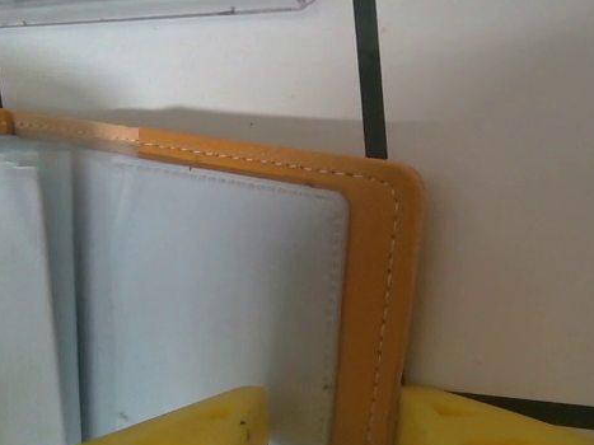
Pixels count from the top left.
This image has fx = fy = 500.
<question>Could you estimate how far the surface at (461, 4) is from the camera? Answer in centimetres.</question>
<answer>Roughly 7.6 cm from the viewpoint.</answer>
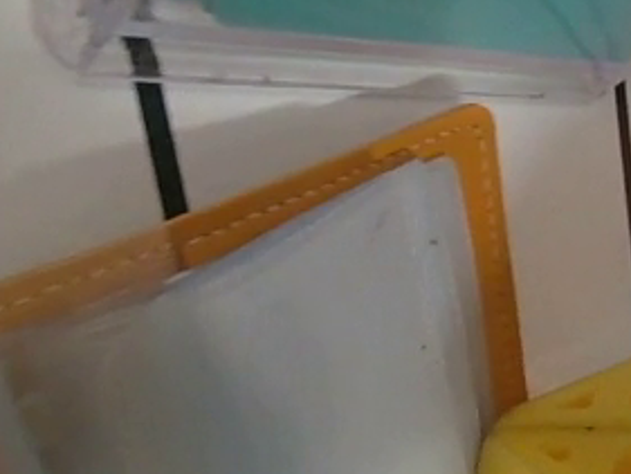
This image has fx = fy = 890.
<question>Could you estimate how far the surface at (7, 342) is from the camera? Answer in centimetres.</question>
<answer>Roughly 9.9 cm from the viewpoint.</answer>
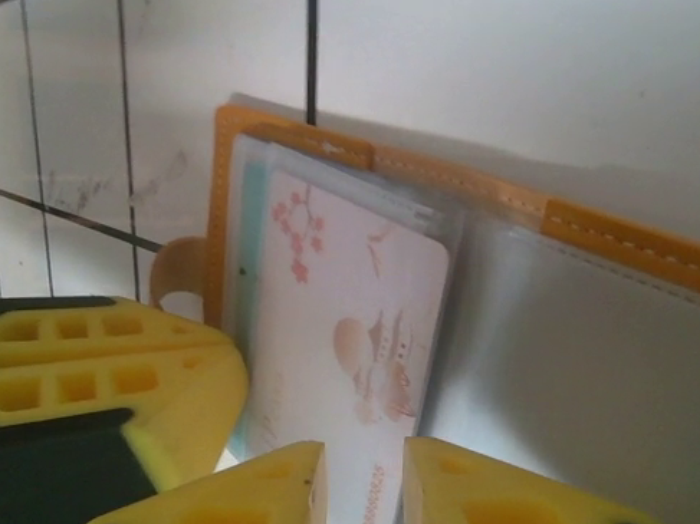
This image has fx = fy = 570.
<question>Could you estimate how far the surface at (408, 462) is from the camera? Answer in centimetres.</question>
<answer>Roughly 8.4 cm from the viewpoint.</answer>
